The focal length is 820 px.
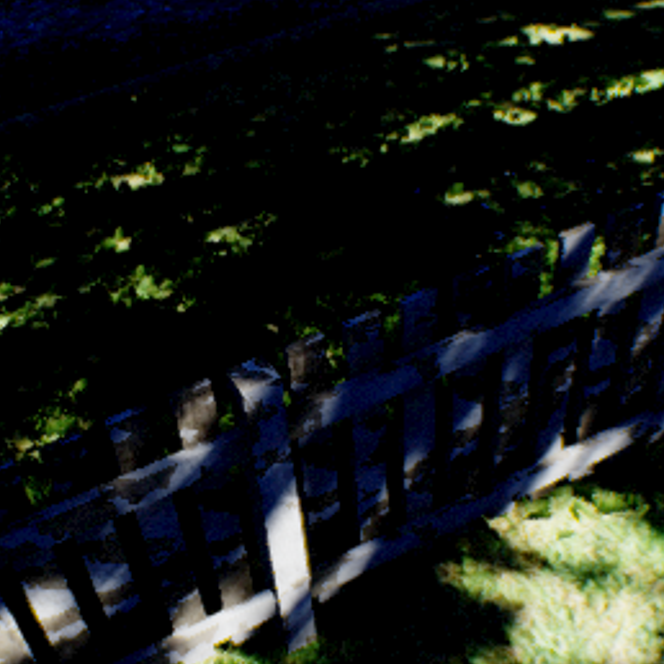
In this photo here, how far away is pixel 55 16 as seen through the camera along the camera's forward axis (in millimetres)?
10160

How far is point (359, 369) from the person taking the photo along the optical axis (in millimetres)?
2567

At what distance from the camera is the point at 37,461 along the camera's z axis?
3.88m

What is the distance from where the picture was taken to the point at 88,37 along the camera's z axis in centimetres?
933

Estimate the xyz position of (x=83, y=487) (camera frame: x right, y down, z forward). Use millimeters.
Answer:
(-713, 445, 2230)

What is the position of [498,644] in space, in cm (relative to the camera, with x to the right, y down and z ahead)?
(58, 114, 304)

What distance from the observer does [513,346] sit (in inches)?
114

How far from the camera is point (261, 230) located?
554 centimetres

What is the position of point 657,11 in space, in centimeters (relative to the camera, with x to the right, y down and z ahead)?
(272, -274, 796)

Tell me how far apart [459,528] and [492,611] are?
13.2 inches

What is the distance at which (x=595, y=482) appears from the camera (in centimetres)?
356

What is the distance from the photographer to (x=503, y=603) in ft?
10.4

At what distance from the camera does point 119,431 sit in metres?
2.20
